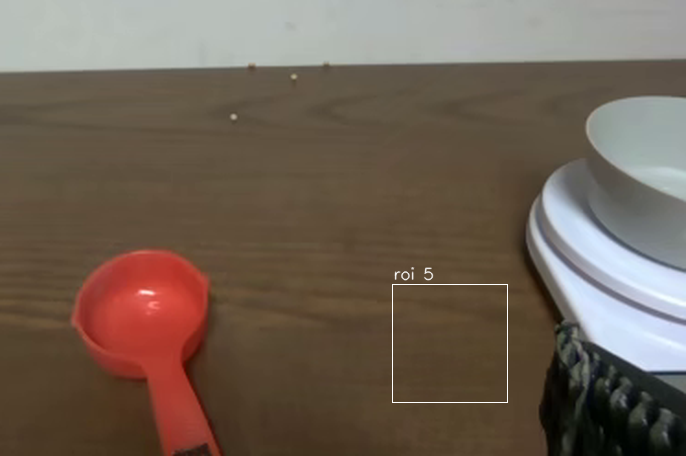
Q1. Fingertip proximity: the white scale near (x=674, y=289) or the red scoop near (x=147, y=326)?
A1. The red scoop is the nearer one.

